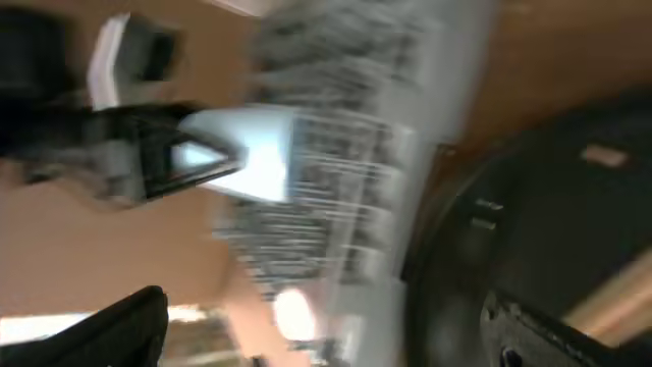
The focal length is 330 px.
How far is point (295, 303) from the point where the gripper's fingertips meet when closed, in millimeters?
283

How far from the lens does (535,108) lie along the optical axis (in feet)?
0.884

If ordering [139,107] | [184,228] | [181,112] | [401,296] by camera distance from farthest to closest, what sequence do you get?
1. [184,228]
2. [401,296]
3. [181,112]
4. [139,107]

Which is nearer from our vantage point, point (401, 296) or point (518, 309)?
point (518, 309)

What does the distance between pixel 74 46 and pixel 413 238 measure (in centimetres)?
34.4

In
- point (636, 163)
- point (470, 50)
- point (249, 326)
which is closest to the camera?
point (636, 163)

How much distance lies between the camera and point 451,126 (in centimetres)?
32.4

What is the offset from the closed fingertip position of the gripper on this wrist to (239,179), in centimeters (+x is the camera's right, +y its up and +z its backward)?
(-6.3, 3.7, -15.8)

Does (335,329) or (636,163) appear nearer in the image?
(636,163)

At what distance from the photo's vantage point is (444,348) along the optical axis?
1.025 ft

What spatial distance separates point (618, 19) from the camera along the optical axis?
0.229 meters

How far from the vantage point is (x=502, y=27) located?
0.992 ft

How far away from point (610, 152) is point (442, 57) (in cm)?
14.9

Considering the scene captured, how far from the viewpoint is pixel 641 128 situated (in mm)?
207

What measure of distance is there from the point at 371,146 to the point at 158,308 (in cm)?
23.1

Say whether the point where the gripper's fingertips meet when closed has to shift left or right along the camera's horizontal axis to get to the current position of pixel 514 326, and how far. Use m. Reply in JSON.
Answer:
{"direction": "right", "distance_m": 0.046}

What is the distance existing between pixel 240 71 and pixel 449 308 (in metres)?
0.781

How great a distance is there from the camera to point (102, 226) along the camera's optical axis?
30.12 inches

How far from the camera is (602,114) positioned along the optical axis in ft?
0.713

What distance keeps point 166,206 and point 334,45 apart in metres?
0.604

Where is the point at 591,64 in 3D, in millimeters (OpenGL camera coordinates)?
(196, 86, -239)

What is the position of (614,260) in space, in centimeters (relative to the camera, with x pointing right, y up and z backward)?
(18.9, -5.0, -21.3)

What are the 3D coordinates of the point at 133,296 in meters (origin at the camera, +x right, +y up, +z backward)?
(-0.048, -0.029, -0.083)

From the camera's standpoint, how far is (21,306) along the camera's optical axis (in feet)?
2.398

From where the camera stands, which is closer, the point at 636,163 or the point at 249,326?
the point at 636,163

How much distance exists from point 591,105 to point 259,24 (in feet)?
2.006

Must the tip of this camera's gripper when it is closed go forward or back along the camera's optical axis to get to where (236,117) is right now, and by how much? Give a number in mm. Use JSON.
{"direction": "forward", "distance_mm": 161}
